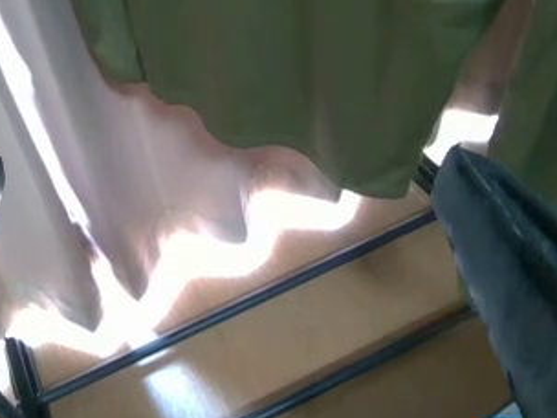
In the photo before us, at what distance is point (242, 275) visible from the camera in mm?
962

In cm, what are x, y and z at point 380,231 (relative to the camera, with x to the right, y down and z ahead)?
(15.9, 3.6, 101.6)

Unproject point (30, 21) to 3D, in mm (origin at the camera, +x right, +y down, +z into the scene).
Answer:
(-227, -174, 521)

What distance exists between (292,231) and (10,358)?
489 millimetres

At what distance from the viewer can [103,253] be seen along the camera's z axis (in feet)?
2.694

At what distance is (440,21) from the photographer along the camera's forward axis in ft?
1.361

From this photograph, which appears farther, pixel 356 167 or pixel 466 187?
pixel 356 167

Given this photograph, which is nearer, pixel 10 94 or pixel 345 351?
pixel 10 94

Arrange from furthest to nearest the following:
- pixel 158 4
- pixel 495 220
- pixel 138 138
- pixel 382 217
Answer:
pixel 382 217
pixel 138 138
pixel 158 4
pixel 495 220

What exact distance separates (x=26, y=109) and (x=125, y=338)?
1.401 ft

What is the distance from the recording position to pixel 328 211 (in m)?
1.029

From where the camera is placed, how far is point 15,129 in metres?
0.594

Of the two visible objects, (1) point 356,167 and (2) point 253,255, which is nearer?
(1) point 356,167

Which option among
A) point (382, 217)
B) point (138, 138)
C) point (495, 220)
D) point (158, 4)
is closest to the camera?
point (495, 220)

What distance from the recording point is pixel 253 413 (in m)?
0.839

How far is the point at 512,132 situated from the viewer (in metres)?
0.456

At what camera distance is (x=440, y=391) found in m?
0.865

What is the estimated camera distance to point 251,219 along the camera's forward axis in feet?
3.198

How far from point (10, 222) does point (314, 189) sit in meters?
0.478

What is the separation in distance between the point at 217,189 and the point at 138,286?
194mm

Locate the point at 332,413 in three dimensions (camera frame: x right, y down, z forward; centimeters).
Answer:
(6.9, 27.6, 84.2)

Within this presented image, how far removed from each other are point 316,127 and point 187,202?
37.6cm

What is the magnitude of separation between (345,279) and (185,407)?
12.31 inches
